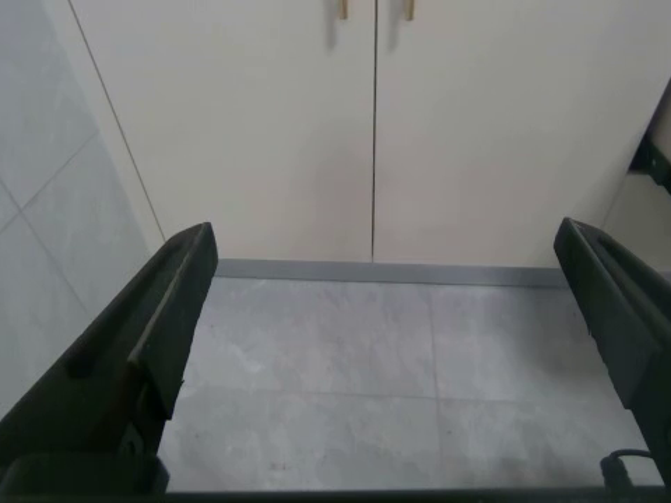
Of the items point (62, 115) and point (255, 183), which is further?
point (255, 183)

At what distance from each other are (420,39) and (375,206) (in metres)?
0.305

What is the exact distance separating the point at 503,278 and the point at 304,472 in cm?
60.2

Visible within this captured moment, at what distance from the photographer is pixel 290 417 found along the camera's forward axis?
824mm

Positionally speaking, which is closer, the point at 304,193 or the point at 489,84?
the point at 489,84

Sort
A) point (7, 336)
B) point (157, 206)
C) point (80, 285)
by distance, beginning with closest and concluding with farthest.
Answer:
point (7, 336)
point (80, 285)
point (157, 206)

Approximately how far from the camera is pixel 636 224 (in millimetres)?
807

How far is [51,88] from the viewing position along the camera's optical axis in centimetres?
65.8

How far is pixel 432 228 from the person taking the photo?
2.844ft

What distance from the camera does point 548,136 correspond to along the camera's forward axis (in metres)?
0.708

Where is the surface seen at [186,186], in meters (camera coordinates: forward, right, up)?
(0.847, -0.273, 0.120)

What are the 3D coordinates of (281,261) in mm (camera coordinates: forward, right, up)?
(1046, -122, -24)

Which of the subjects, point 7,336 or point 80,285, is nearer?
point 7,336

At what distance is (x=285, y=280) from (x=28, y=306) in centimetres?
54.9

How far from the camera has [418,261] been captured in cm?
92.9

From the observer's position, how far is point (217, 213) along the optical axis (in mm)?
886

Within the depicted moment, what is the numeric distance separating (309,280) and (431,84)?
56.0cm

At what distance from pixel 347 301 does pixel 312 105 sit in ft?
1.546

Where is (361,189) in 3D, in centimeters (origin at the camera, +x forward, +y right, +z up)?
(81.7, 4.7, 11.2)

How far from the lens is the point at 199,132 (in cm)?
76.5

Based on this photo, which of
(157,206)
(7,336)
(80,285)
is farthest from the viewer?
(157,206)

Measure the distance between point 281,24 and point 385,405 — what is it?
65.3 cm

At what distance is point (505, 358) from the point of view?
890 mm
